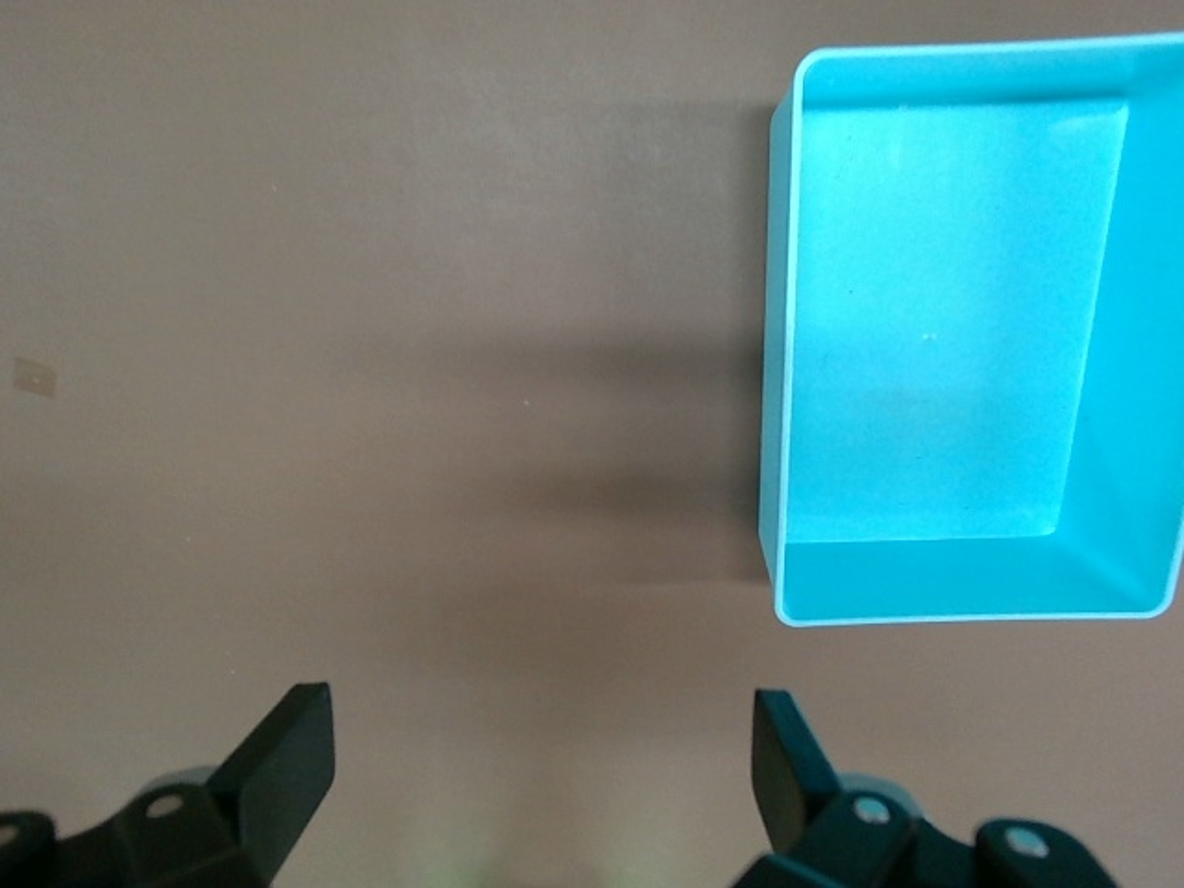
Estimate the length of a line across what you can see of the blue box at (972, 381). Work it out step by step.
Real size ≈ 32.3 cm
Endpoints: (972, 45), (972, 618)
Size in pixels = 618 - 45 = 573 px
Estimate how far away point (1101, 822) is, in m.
0.607
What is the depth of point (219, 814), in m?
0.109
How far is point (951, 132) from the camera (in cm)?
45.3
